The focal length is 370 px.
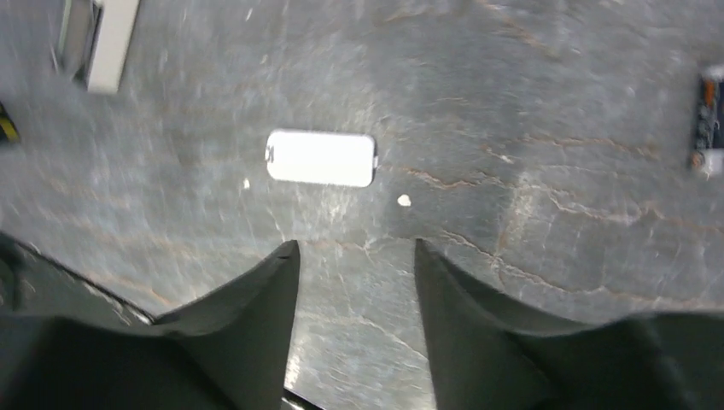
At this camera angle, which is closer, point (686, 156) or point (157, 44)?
point (686, 156)

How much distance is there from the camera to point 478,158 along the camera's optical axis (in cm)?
18.3

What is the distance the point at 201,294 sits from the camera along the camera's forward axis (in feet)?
0.834

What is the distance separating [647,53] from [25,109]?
394 mm

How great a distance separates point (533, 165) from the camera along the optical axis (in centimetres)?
17.6

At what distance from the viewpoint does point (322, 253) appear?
21.9 centimetres

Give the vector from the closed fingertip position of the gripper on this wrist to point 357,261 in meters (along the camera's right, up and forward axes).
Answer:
(0.000, -0.015, 0.064)

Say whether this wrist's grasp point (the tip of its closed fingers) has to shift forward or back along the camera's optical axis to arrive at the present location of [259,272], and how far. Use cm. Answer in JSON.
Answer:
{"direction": "back", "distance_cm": 4.2}

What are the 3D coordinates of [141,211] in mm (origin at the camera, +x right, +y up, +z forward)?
(-154, -4, 258)

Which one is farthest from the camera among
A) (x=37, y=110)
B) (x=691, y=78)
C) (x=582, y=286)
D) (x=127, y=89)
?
(x=37, y=110)

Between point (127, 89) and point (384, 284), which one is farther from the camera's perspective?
point (127, 89)

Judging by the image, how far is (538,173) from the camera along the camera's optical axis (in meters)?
0.176

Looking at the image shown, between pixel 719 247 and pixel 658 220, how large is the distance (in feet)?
0.083

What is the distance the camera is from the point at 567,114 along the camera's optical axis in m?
0.168

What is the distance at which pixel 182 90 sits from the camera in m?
0.229

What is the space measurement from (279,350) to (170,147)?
7.30 inches

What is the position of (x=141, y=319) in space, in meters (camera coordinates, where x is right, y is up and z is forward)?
(-0.165, -0.086, 0.276)

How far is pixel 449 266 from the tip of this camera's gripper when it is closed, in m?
0.047

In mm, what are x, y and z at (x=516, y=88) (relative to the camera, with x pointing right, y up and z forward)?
(73, 55, 172)

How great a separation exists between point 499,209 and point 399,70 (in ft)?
0.284

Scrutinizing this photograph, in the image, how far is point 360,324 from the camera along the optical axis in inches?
8.66

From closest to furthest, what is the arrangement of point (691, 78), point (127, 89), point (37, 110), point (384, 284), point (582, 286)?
1. point (691, 78)
2. point (582, 286)
3. point (384, 284)
4. point (127, 89)
5. point (37, 110)

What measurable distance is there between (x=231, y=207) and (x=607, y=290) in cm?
21.2

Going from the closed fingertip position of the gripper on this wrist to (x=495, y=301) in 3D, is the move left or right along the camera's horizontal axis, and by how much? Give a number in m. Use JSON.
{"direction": "right", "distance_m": 0.033}

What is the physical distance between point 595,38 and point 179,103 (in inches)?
9.00

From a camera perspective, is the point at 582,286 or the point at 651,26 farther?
the point at 582,286

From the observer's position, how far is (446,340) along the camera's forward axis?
0.295 ft
